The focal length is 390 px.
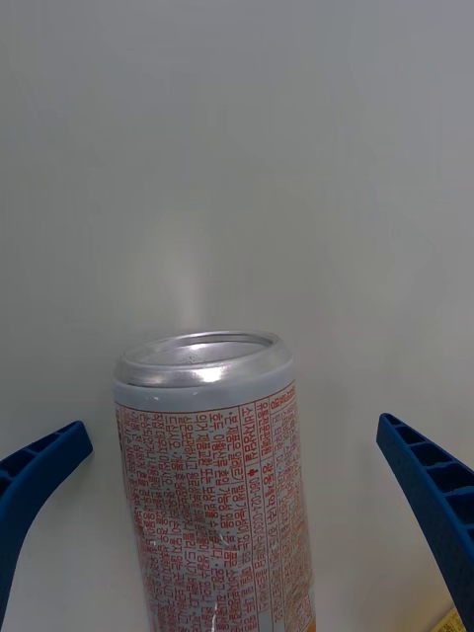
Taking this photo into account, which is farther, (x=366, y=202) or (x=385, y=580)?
(x=385, y=580)

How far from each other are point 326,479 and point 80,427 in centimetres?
9.7

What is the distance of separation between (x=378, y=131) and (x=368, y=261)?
48 millimetres

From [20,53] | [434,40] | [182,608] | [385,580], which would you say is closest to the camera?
[182,608]

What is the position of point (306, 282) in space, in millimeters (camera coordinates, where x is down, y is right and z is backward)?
(-13, 26, -144)

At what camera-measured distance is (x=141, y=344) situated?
0.137 meters

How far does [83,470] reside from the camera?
0.455 feet

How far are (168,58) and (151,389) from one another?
4.30 inches

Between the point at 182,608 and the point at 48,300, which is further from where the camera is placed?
the point at 48,300

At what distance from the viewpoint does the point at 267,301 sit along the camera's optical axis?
14.3 centimetres

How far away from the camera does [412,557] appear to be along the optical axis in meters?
0.168

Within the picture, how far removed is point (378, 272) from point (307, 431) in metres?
0.068

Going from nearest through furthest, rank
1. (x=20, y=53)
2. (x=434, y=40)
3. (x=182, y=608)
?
(x=182, y=608) < (x=20, y=53) < (x=434, y=40)

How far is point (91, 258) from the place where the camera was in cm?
13.1

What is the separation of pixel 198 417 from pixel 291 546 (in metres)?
0.048

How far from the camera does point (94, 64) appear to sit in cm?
12.4

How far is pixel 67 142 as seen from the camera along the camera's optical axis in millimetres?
125

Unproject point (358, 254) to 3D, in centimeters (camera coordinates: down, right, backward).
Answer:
(-2.4, 4.7, -14.7)

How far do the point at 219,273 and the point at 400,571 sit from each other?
15.2 centimetres

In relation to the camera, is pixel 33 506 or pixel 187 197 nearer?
pixel 33 506

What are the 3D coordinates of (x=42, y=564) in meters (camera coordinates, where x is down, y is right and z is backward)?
(0.091, -0.071, -0.140)

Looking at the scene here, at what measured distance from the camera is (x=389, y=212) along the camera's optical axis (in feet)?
0.481

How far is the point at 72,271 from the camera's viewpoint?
130 mm
